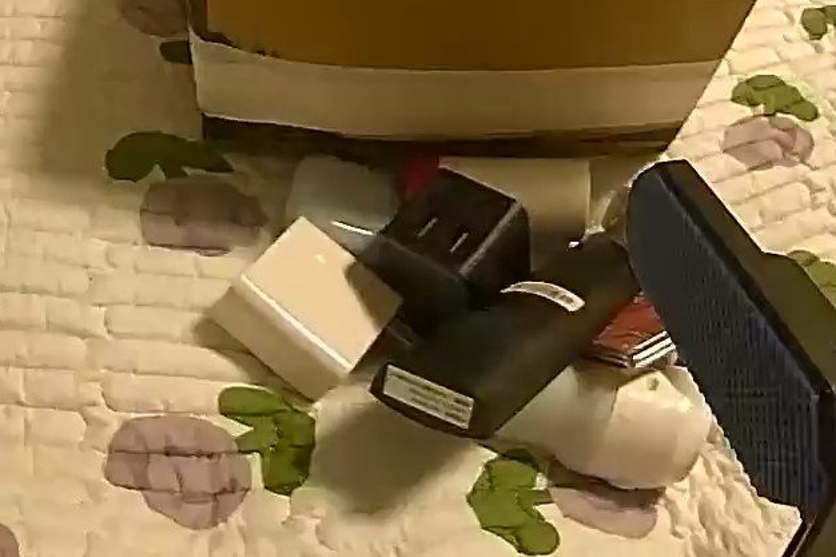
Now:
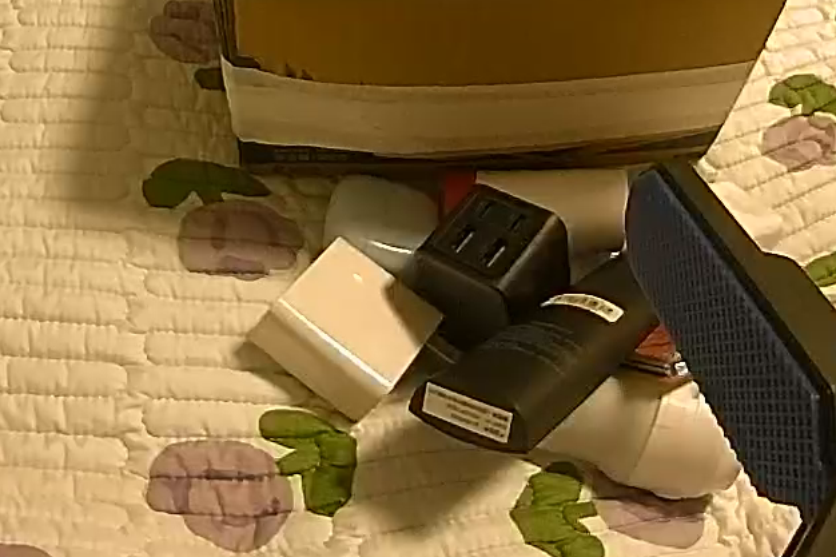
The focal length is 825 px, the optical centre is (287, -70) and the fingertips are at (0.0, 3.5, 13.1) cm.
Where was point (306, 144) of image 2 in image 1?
[272, 122]
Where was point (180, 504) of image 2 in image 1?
[139, 479]
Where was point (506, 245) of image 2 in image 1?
[468, 230]
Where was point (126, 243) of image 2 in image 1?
[88, 215]
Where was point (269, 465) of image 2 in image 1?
[227, 442]
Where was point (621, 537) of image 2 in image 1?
[575, 525]
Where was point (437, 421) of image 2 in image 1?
[398, 404]
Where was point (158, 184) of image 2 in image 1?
[121, 157]
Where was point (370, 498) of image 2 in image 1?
[328, 479]
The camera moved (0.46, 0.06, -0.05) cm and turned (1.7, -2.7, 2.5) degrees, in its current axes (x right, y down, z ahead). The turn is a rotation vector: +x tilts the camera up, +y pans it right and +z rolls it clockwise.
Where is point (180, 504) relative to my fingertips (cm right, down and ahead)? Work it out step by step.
Match in image 1: (139, 479)
Lens distortion: too large to triangulate
Estimated depth ≈ 21.2 cm
Right of the camera ≈ -3.4 cm
Down from the camera ≈ 18.0 cm
From the fingertips = (right, down, depth) - fingertips = (-3.4, 18.0, 21.2) - (0.0, 3.5, 13.1) = (-3.4, 14.5, 8.1) cm
Would the fingertips close on that exact spot? no
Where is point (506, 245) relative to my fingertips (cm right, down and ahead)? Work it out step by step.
Match in image 1: (468, 230)
Lens distortion: too large to triangulate
Estimated depth ≈ 25.9 cm
Right of the camera ≈ 7.4 cm
Down from the camera ≈ 10.7 cm
From the fingertips = (right, down, depth) - fingertips = (7.4, 10.7, 25.9) - (0.0, 3.5, 13.1) = (7.4, 7.2, 12.8) cm
Would the fingertips close on that exact spot? no
